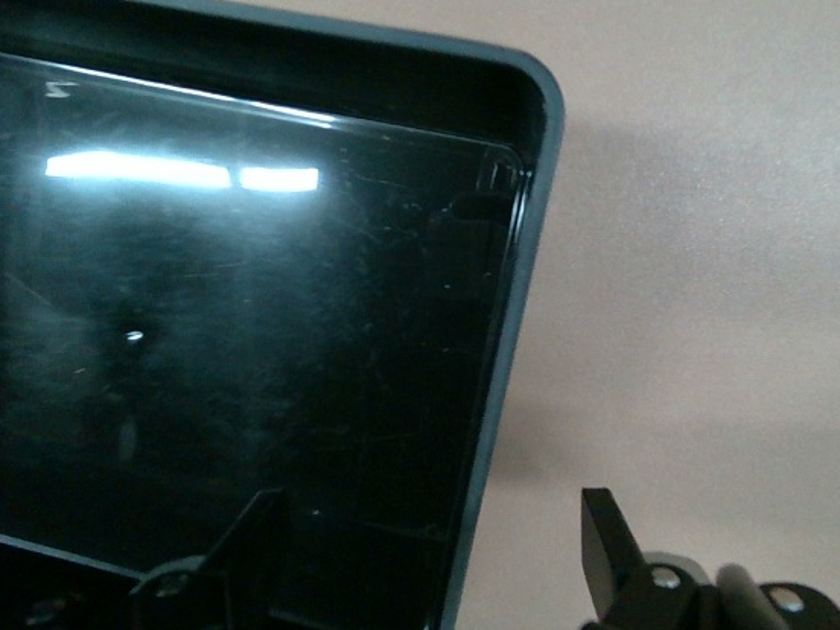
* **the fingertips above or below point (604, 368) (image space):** below
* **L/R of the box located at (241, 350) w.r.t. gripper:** left
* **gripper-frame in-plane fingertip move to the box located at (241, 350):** 8.4 cm left, then 2.6 cm up
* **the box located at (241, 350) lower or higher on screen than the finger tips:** higher
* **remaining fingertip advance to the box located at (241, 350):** 8.4 cm
